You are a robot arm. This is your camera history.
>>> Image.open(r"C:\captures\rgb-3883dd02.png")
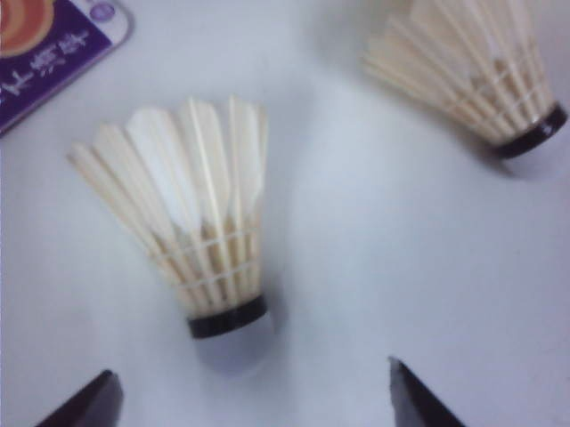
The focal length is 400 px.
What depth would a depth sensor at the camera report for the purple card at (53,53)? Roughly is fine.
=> 0.17 meters
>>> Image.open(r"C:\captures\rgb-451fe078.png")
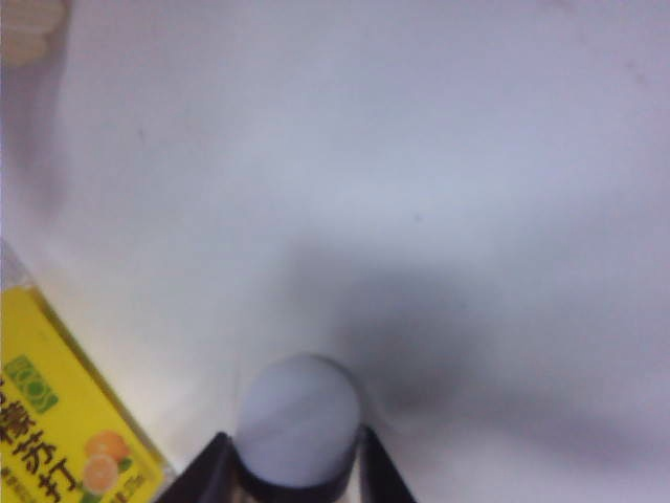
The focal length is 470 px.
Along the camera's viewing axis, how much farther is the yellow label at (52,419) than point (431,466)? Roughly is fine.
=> 0.04 meters
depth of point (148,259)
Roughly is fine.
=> 0.13 meters
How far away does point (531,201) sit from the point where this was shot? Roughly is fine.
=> 0.07 meters
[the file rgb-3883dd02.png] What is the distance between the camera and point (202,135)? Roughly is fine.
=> 0.11 meters
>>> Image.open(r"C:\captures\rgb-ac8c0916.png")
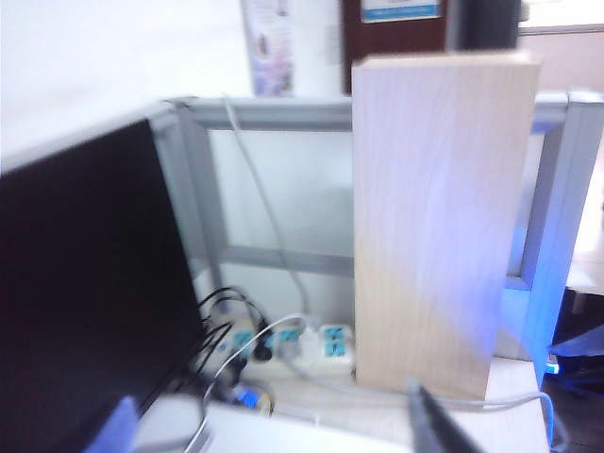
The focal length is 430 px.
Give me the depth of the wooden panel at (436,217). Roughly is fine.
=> 0.55 meters
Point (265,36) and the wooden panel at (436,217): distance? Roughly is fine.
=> 0.77 meters
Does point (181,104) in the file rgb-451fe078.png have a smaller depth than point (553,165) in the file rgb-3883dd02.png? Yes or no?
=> Yes
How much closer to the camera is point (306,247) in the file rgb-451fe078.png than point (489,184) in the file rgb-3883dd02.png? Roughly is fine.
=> 0.06 meters
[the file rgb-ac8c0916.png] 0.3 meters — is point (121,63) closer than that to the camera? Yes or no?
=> No
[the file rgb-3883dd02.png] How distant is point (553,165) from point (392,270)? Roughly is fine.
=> 0.08 meters
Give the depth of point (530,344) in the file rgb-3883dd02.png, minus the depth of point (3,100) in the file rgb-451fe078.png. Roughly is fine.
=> 0.02 meters
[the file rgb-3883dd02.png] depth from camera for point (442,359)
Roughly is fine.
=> 0.15 meters
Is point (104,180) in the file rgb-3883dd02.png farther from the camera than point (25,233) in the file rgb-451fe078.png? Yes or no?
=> No
